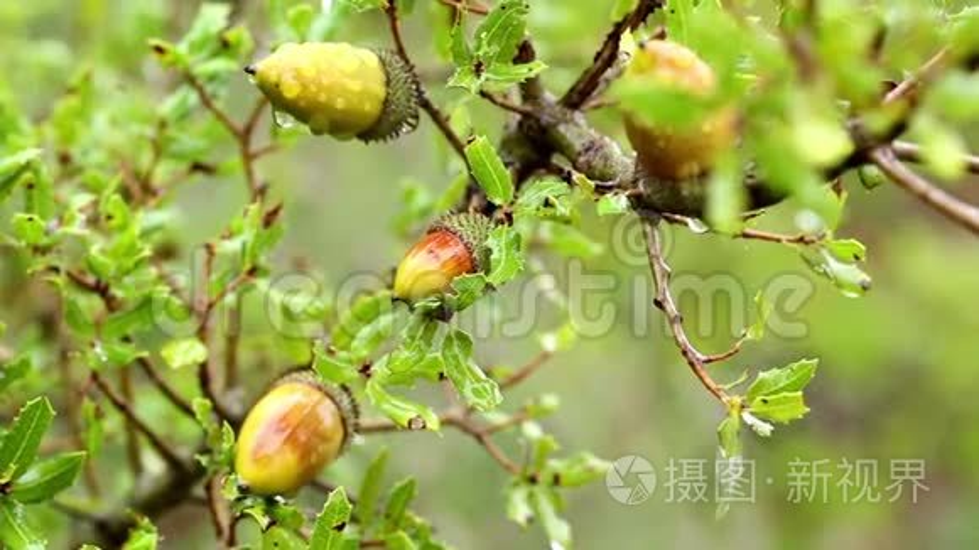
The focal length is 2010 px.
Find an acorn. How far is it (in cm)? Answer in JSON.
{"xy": [341, 90], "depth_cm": 37.0}
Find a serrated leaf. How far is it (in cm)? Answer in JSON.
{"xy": [372, 490], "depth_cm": 41.8}
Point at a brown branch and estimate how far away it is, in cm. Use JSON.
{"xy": [674, 311], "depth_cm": 35.1}
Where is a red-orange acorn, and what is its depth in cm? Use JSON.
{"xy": [679, 140], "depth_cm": 31.7}
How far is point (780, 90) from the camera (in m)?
0.276
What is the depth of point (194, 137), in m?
0.481
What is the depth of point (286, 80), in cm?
36.4
